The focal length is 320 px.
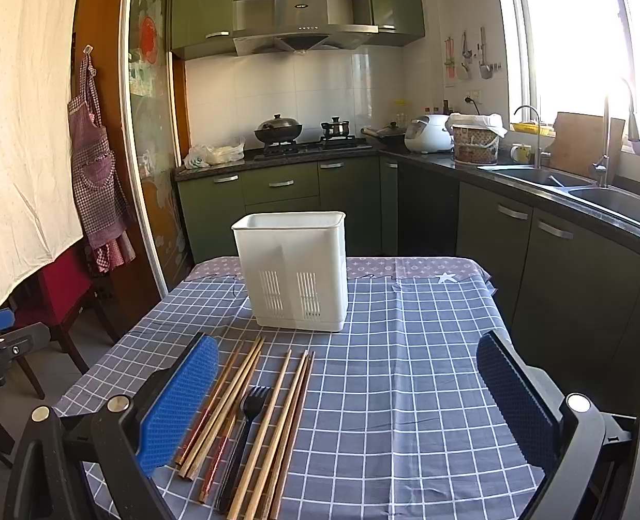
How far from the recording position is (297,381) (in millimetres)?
359

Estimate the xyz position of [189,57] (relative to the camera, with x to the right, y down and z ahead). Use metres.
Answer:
(-0.990, -1.464, 1.855)

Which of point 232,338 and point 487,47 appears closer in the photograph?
point 232,338

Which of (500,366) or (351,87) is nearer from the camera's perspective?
(500,366)

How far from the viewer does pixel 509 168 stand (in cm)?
110.5

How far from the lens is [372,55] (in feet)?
7.020

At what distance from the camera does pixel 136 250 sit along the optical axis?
1340 mm

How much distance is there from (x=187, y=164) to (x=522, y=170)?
6.393 feet

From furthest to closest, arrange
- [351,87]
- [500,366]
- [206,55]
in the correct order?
[351,87] → [206,55] → [500,366]

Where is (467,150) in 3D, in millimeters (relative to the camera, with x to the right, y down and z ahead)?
(618, -461, 1187)

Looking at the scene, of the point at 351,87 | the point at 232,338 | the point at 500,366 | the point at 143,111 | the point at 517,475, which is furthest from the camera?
the point at 351,87

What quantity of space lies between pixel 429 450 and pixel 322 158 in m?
1.825

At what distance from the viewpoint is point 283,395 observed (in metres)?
0.342

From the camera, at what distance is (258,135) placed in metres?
1.972

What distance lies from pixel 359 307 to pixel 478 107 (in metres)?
1.715

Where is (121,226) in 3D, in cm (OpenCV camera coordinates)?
(-91.8, -14.3, 126.2)

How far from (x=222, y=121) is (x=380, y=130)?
3.859ft

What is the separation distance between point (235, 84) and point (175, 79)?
47.3 cm

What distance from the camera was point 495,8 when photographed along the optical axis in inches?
45.23

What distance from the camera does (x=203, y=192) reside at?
72.13 inches

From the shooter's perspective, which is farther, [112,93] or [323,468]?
[112,93]

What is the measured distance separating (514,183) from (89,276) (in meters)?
1.915

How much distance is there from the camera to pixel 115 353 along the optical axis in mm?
418
